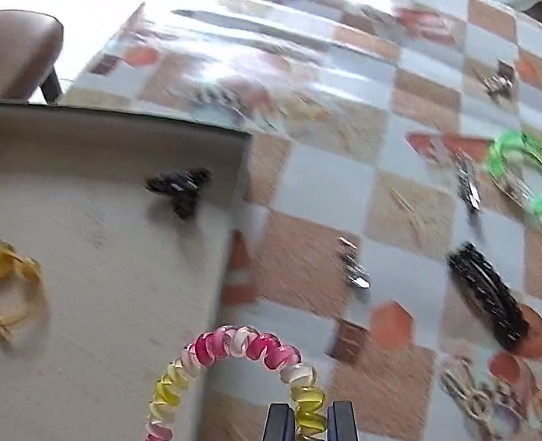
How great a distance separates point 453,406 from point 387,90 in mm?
287

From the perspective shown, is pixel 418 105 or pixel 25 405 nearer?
pixel 25 405

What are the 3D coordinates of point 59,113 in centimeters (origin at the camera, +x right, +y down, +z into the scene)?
(-16.0, -8.5, 31.9)

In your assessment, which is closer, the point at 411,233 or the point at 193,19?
the point at 411,233

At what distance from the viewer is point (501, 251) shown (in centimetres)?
35.0

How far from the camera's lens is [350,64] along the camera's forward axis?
42.9 cm

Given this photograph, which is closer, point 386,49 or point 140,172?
point 140,172

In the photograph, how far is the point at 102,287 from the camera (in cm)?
28.7

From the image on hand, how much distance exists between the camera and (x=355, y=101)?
1.329 ft

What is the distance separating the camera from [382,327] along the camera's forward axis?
0.999ft

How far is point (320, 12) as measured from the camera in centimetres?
46.2

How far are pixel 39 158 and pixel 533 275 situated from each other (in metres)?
0.41

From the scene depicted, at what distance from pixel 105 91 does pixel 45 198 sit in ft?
0.38

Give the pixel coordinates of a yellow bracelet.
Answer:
[7, 296]

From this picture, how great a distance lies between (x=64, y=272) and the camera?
28.9cm

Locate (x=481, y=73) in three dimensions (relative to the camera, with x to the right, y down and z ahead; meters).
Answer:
(0.227, -0.172, 0.459)

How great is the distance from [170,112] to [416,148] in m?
0.21

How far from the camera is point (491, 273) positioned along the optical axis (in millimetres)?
332
